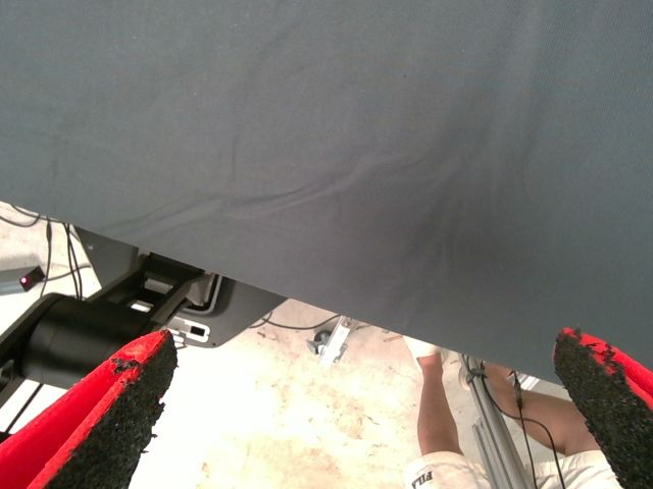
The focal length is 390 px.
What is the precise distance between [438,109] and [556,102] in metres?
0.07

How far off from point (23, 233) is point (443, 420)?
138.6cm

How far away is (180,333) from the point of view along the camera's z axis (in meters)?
1.01

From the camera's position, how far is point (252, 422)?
5.067 ft

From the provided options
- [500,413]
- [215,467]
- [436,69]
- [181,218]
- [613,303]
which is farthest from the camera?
[215,467]

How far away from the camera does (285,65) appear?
242mm

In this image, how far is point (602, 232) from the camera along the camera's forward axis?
0.28 meters

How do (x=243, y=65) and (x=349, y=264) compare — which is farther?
(x=349, y=264)

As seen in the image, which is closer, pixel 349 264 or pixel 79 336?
pixel 349 264

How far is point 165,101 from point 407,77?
0.15 metres

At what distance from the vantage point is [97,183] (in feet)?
0.90

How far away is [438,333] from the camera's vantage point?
1.060ft

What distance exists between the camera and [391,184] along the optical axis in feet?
0.90

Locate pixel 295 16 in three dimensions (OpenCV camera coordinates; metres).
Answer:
(-0.022, -0.132, 0.232)

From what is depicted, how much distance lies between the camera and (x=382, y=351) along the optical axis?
1437 mm

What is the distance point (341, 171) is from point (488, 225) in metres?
0.11

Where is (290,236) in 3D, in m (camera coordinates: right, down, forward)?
(-0.031, -0.001, 0.291)

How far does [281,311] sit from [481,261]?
111.8cm

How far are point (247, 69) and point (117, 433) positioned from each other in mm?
223

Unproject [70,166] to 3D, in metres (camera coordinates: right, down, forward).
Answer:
(-0.182, -0.050, 0.270)

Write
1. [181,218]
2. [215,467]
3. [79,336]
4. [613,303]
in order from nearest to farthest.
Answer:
[181,218]
[613,303]
[79,336]
[215,467]

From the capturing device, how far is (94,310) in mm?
575

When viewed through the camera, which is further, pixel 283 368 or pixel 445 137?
pixel 283 368
